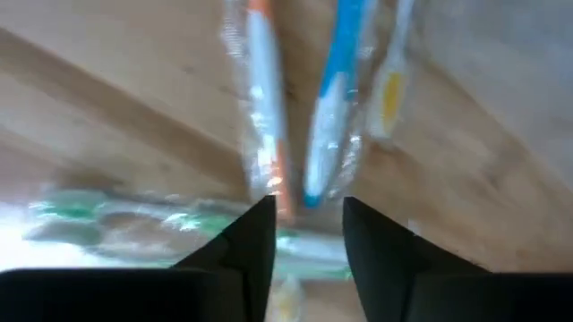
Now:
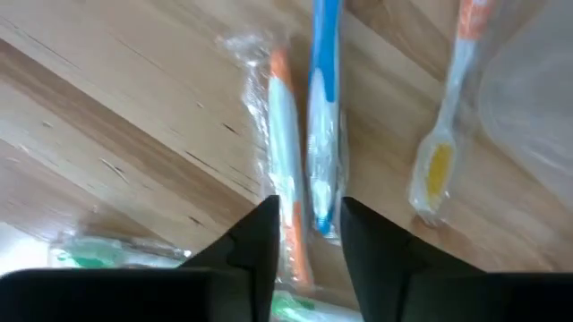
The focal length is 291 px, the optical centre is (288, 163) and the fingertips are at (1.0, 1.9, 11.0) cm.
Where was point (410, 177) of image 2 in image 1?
[367, 106]
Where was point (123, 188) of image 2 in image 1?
[90, 141]
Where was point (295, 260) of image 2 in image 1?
[279, 194]
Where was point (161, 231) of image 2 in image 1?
[136, 179]
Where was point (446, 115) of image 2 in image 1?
[396, 46]
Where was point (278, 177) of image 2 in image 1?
[258, 116]
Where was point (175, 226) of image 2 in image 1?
[152, 173]
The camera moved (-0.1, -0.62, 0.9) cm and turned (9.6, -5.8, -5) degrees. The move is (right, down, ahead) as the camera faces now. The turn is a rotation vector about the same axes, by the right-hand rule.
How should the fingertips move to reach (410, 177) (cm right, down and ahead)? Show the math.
Same point in image 1: (367, 106)
Lens distortion: small
With the camera's turn undone = (367, 106) rotated by (-9.6, 5.8, 5) degrees = (401, 163)
Disparity in y = 163 − 177 = -14 px
Pixels from centre = 163 − 163 = 0 px
Depth = (focal length × move down − pixels from centre × move ahead) ÷ disparity = (291 × (-0.62) − 0 × 0.9) ÷ (-14) = (-180.42 − 0) ÷ (-14) = -180.42 ÷ (-14) = 12.9 cm
Right of the camera = (x − centre x) × depth ÷ focal length = (410 − 288) × 12.9 ÷ 291 = 5.4 cm
Down from the camera = (y − centre y) × depth ÷ focal length = (177 − 163) × 12.9 ÷ 291 = 0.6 cm
From the fingertips = (right, down, depth) − fingertips = (5.4, 0.6, 12.9) − (1.0, 1.9, 11.0) = (4.4, -1.3, 1.9) cm
Between the fingers? no
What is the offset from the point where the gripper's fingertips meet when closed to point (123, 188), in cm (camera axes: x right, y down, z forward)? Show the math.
Same point in image 1: (90, 141)
Lens distortion: small
With the camera's turn undone = (90, 141) rotated by (-9.6, 5.8, 5) degrees = (131, 175)
Disparity in y = 175 − 188 = -13 px
Pixels from centre = 175 − 163 = 12 px
Depth = (focal length × move down − pixels from centre × move ahead) ÷ disparity = (291 × (-0.62) − 12 × 0.9) ÷ (-13) = (-180.42 − 10.8) ÷ (-13) = -191.22 ÷ (-13) = 14.7 cm
Right of the camera = (x − centre x) × depth ÷ focal length = (123 − 288) × 14.7 ÷ 291 = -8.3 cm
Down from the camera = (y − centre y) × depth ÷ focal length = (188 − 163) × 14.7 ÷ 291 = 1.3 cm
From the fingertips = (right, down, depth) − fingertips = (-8.3, 1.3, 14.7) − (1.0, 1.9, 11.0) = (-9.3, -0.6, 3.7) cm
Between the fingers? no
